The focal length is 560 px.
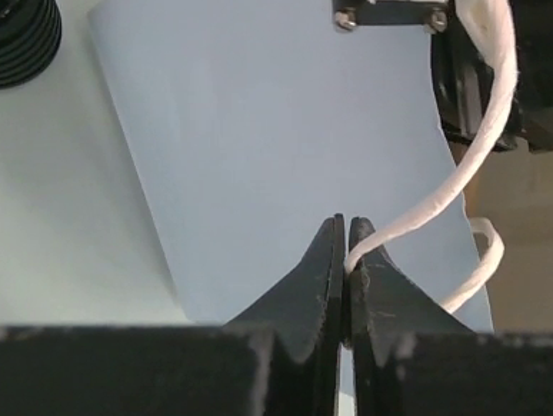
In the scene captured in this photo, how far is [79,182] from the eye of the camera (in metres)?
0.412

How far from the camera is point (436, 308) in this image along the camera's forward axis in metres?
0.086

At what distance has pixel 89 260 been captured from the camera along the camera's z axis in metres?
0.411

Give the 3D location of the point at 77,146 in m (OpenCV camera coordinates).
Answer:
(-0.139, -0.044, 0.413)

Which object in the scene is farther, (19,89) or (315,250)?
(19,89)

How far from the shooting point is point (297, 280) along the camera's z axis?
4.01 inches

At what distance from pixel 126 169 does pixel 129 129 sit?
3.1 cm

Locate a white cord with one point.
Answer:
(459, 175)

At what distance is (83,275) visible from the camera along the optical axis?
41.0cm

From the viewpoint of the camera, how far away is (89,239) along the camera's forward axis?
41.2 centimetres

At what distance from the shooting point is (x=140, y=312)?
1.360ft

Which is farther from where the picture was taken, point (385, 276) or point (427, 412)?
point (385, 276)

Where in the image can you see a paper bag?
(247, 130)

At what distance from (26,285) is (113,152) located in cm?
10.5

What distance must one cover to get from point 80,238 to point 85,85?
10.9cm

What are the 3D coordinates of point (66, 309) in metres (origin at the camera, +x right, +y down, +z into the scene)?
(-0.141, 0.068, 0.407)

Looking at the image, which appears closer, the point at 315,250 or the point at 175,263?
the point at 315,250

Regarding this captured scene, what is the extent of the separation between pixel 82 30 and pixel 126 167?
10.5 centimetres

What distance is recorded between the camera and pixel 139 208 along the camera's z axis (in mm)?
418
